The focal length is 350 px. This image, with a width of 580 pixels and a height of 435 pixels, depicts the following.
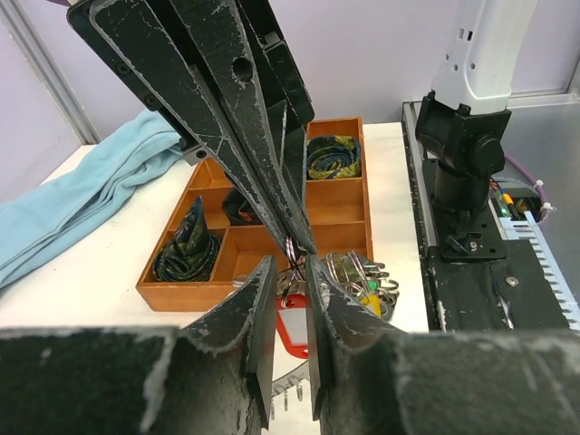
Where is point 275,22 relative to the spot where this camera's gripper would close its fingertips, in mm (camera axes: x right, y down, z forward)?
(-7, -111, 17)

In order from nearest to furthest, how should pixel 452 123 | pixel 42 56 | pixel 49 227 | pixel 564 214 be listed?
pixel 452 123 → pixel 564 214 → pixel 49 227 → pixel 42 56

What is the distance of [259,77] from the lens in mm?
165

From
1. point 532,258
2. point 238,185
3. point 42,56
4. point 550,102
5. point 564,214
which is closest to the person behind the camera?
point 238,185

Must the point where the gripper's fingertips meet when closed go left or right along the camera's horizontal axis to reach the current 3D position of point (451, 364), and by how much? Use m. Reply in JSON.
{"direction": "right", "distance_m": 0.017}

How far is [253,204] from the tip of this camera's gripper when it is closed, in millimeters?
29

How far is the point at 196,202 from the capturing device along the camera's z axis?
0.402m

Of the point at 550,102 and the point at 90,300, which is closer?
the point at 90,300

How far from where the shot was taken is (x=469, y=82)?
0.333m

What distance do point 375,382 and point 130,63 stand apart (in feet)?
0.446

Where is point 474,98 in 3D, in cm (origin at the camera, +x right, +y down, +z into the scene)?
(17.0, -11.3, 33.4)

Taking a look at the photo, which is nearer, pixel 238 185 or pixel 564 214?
pixel 238 185

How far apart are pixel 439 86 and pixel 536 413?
0.389 meters

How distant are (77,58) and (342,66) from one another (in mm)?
541

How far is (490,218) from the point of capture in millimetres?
426

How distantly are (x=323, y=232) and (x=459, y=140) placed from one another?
0.177 metres

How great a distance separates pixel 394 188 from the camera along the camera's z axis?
1.693ft

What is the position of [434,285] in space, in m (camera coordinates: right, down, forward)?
(0.151, 0.074, 0.382)

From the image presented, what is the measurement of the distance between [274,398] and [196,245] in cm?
17.4

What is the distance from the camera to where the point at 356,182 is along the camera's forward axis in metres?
0.465

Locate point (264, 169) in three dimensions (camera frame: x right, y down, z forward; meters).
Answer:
(-0.013, -0.019, 0.143)

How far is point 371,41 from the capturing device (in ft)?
2.042

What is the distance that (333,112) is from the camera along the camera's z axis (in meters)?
0.725

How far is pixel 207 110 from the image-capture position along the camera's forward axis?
137 millimetres

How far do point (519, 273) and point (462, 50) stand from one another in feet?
0.766

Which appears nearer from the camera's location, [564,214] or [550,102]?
[564,214]

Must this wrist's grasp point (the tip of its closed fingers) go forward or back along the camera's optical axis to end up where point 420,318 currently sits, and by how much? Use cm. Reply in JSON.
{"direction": "forward", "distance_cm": 20.8}
